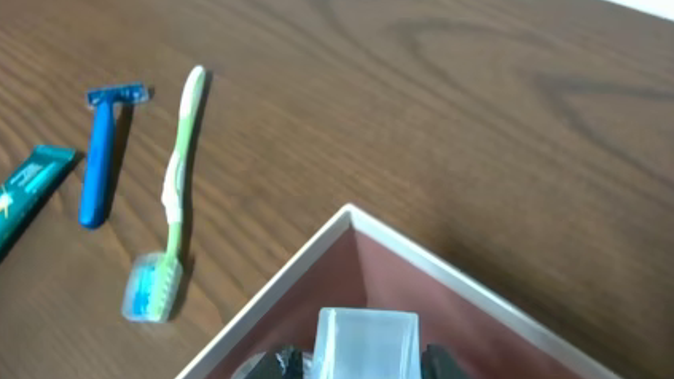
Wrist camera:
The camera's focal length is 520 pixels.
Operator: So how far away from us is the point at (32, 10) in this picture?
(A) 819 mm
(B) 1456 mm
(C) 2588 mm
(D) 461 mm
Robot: D
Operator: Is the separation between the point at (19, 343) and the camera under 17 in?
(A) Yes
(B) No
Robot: A
